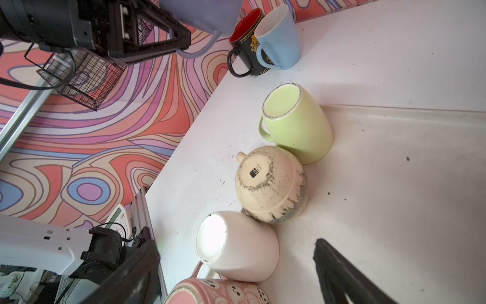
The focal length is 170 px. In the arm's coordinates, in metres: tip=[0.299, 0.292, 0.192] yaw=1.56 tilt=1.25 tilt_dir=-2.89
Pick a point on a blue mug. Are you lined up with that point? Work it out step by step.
Blue mug: at (279, 39)
Spot straight below the gripper: (321, 276)
Gap right in the image ~ 0.063 m, ignoring height (the point only appears left of the landing spot because of the viewpoint)
Gap up in the image ~ 0.380 m
Image right, in the arm's axes = (cos(yaw), sin(yaw)) = (cos(1.56), sin(1.56)) = (0.011, 1.000)
Image up, in the arm's axes = (-sin(yaw), cos(yaw)) = (-1.000, 0.011)
Move = gap right * image right + gap up * image up = 0.063 * (0.011, 1.000) + 0.380 * (-1.000, 0.011) = (-0.379, 0.067) m
New position = tip + move = (0.299, 0.292) + (-0.379, 0.067) = (-0.080, 0.359) m
Length of the move = sqrt((-0.379)**2 + 0.067**2) = 0.385 m
Lined up (within 0.02 m)? 0.385 >= 0.02, so no
